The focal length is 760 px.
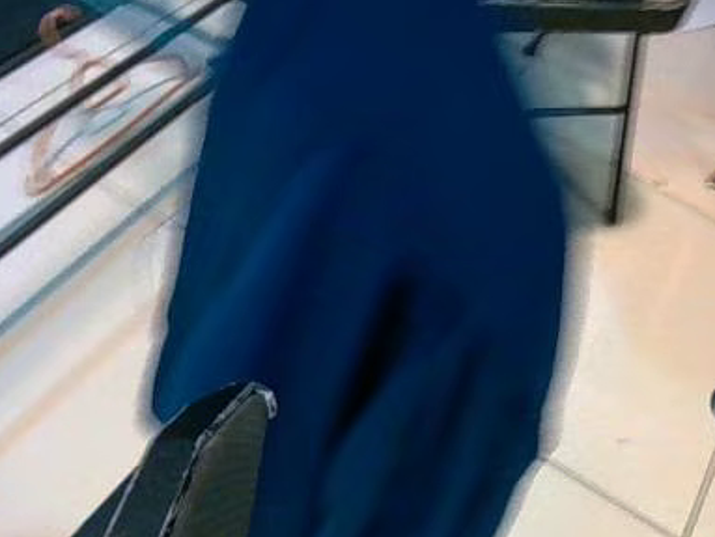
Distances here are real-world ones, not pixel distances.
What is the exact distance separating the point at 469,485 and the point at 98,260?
881 millimetres

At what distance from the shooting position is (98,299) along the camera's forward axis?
0.957 metres

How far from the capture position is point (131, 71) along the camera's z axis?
47.39 inches

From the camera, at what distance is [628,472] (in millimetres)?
928

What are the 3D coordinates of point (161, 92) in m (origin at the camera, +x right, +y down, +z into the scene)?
(-0.290, -0.263, 1.189)

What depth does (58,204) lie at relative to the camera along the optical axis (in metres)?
0.991

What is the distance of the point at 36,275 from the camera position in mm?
974

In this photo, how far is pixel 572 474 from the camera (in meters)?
0.916

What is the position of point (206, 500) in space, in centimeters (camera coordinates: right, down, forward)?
(-1.6, 2.6, 8.4)

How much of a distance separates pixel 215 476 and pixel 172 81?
118.9 centimetres

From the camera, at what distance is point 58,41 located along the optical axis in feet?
3.998

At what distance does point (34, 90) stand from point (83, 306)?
1.275ft

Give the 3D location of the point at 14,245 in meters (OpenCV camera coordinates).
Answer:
(-0.411, -0.027, 0.961)

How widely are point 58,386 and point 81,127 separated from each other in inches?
16.26

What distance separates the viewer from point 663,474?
0.932 m

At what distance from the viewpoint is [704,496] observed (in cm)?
91.7
